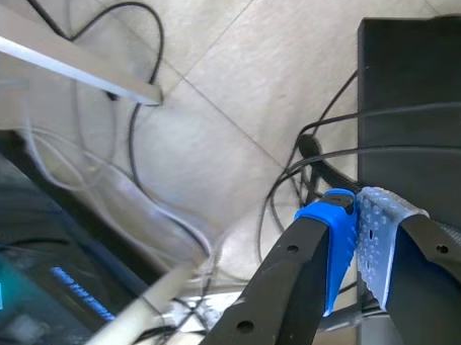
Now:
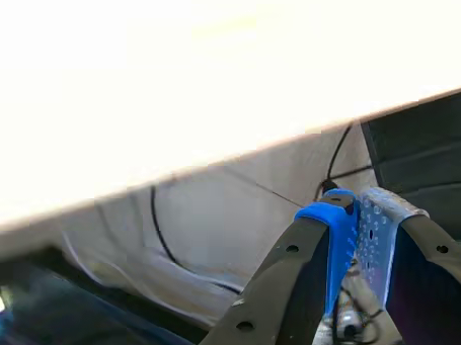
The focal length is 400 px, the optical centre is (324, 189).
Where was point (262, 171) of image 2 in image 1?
[253, 121]
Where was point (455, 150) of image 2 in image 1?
[449, 123]
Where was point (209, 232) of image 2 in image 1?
[181, 167]
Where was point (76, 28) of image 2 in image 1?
out of view
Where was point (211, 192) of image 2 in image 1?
[195, 127]
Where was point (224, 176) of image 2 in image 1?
[213, 115]
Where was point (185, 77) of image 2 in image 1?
out of view
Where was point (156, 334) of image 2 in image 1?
[97, 253]
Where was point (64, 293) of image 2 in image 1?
[13, 184]
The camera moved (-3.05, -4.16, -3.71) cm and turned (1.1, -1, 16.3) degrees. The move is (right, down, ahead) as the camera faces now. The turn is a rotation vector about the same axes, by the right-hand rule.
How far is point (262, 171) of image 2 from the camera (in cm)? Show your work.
Same point in image 1: (253, 121)
Lens distortion: small
Corrected for the turn = (253, 121) rotated by (-1.1, 1, -16.3) degrees = (245, 150)
Parallax in y = 150 − 171 = -21 px
Pixels from centre = 150 − 189 = -39 px
Depth = (focal length × move down − pixels from centre × move ahead) ÷ parallax = (400 × (-4.16) − (-39) × (-3.71)) ÷ (-21) = (-1664 − 144.69) ÷ (-21) = -1808.69 ÷ (-21) = 86.1 cm
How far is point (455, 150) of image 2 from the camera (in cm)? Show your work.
Same point in image 1: (449, 123)
Lens distortion: small
Corrected for the turn = (449, 123) rotated by (-1.1, 1, -16.3) degrees = (434, 97)
Parallax in y = 97 − 150 = -53 px
Pixels from centre = 97 − 189 = -92 px
Depth = (focal length × move down − pixels from centre × move ahead) ÷ parallax = (400 × (-4.16) − (-92) × (-3.71)) ÷ (-53) = (-1664 − 341.32) ÷ (-53) = -2005.32 ÷ (-53) = 37.8 cm
